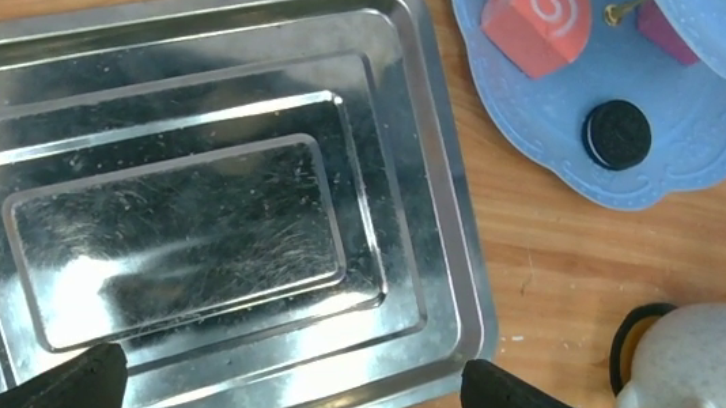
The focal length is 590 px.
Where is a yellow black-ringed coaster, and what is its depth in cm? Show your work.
Pixel: (646, 314)
Edge pixels: (609, 374), (657, 303)
Size in pixels = sqrt((657 - 609)^2 + (374 - 303)^2) = 86 px
Actual size ≈ 6.2 cm
Depth = focal length * actual size / size in pixels = 590 * 6.2 / 86 = 42.5 cm
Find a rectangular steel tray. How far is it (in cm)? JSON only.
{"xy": [185, 151], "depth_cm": 33.1}
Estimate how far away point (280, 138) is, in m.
0.34
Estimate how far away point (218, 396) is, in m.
0.34
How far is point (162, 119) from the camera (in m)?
0.33
